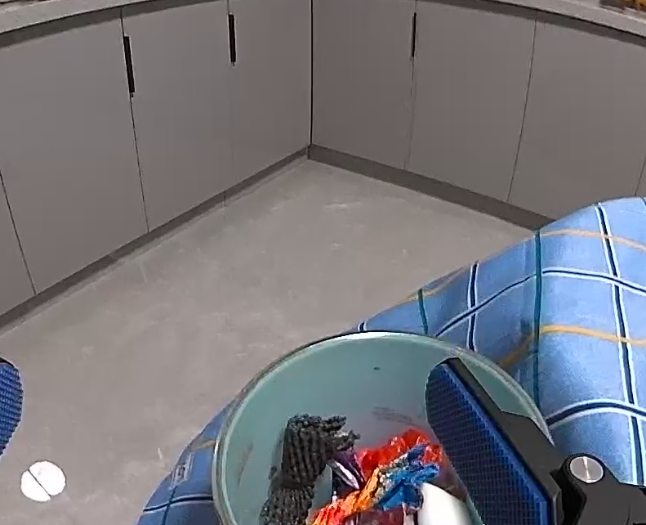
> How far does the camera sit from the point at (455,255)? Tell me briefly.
60.6 inches.
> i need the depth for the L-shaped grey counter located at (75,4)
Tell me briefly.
Roughly 35.4 inches from the viewpoint.
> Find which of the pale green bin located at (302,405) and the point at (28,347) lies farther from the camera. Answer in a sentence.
The farther one is the point at (28,347).
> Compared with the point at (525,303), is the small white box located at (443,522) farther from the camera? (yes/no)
No.
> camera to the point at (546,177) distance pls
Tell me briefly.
Looks like 60.5 inches.
